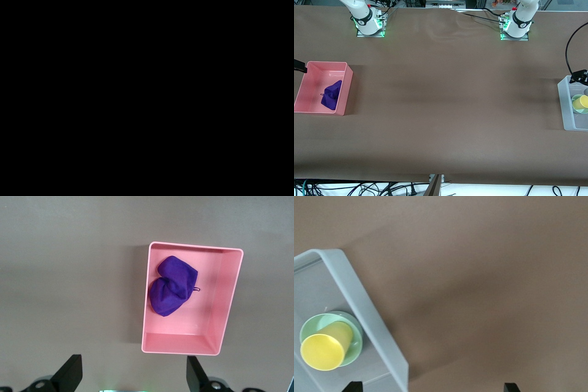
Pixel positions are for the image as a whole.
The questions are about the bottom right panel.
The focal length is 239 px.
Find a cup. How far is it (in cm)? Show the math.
Pixel: (326, 346)
Opposite edges: (319, 330), (340, 365)
Span in pixels = √((340 - 319)² + (365 - 330)²) = 41 px
True span ≈ 7.8 cm
Distance = focal length × true span / span in pixels = 239 × 7.8 / 41 = 45.5 cm
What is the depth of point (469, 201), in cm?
45.7
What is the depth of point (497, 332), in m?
0.544
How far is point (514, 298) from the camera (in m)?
0.522
